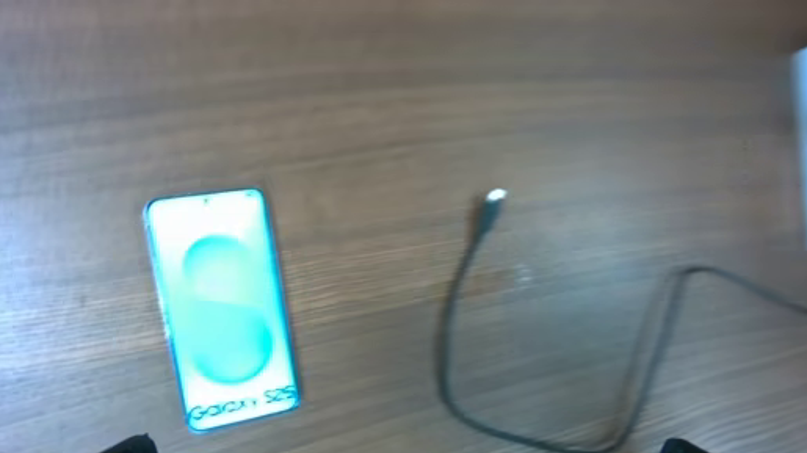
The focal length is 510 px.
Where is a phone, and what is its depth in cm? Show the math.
Pixel: (210, 229)
Endpoints: (202, 195), (245, 420)
Apparent span = √((245 − 202)² + (420 − 195)²) = 229 px
Actual span ≈ 14.3 cm
Depth = focal length × actual span ÷ apparent span = 510 × 14.3 ÷ 229 = 31.8 cm
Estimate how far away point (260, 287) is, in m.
0.324
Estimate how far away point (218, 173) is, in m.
0.319
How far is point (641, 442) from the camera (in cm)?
44.1
